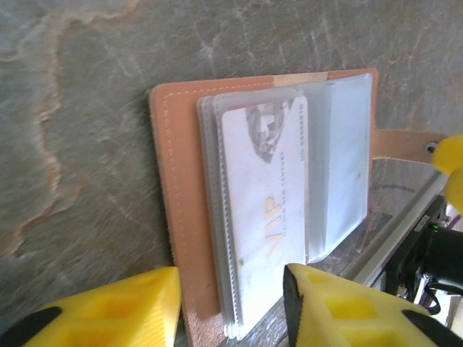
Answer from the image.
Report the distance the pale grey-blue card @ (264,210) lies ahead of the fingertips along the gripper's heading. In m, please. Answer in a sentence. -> The fingertips would draw level with the pale grey-blue card @ (264,210) after a forward move of 0.026 m.
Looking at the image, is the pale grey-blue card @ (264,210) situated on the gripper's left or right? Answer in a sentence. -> Relative to the end effector, the pale grey-blue card @ (264,210) falls on the right.
